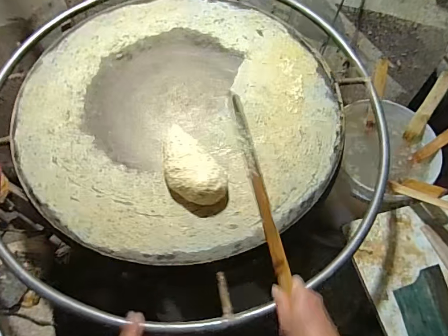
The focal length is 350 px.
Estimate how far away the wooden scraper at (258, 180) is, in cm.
61.6
